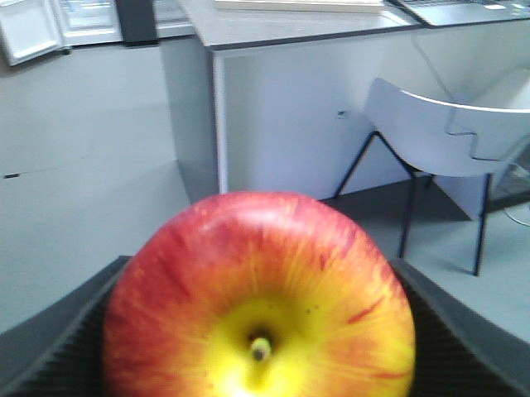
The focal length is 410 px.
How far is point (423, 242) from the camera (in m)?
1.719
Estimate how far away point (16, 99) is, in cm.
231.9
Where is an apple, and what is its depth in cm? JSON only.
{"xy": [260, 294], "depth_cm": 8.9}
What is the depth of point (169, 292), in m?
0.087
